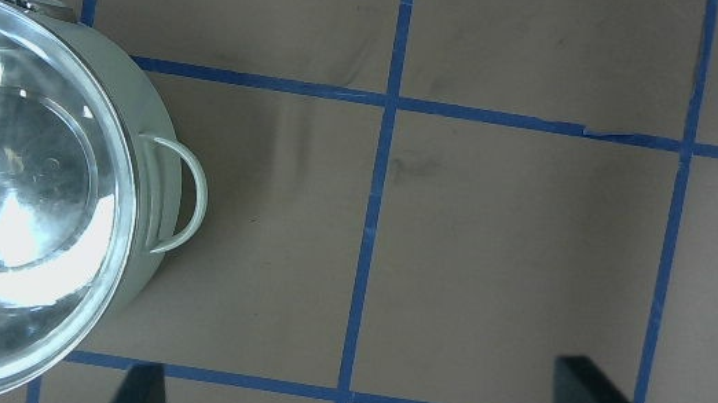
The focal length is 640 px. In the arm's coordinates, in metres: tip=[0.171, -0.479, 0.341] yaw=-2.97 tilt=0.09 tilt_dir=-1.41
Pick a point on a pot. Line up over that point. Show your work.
Pot: at (24, 154)
Spot straight below the gripper: (324, 211)
Error right in the image ≈ -0.206 m
Error up in the image ≈ 0.050 m
Image right, in the arm's axes = (cos(yaw), sin(yaw)) = (cos(-2.97), sin(-2.97)) = (-0.985, -0.171)
Image up, in the arm's axes = (-sin(yaw), cos(yaw)) = (0.171, -0.985)
Move = error right · image right + error up · image up = -0.206 · (-0.985, -0.171) + 0.050 · (0.171, -0.985) = (0.211, -0.014) m
Goal = tip + move = (0.171, -0.479) + (0.211, -0.014) = (0.382, -0.493) m
Length of the move = √(0.211² + (-0.014)²) = 0.211 m
Already lined up (within 0.02 m)? 0.211 ≥ 0.02, so no
